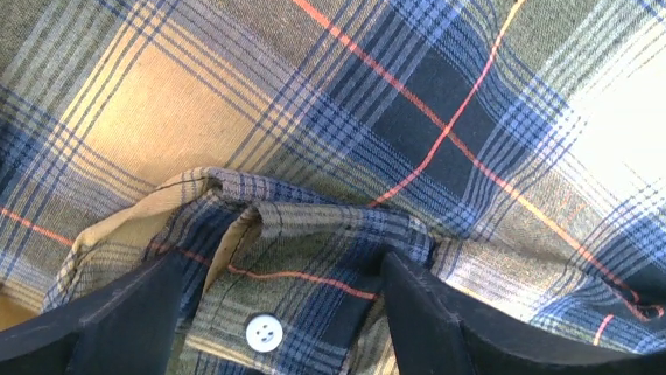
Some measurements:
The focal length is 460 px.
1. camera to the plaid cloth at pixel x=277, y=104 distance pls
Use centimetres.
Somewhere near 13cm.
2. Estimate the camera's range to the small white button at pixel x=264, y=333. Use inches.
That's 6in.
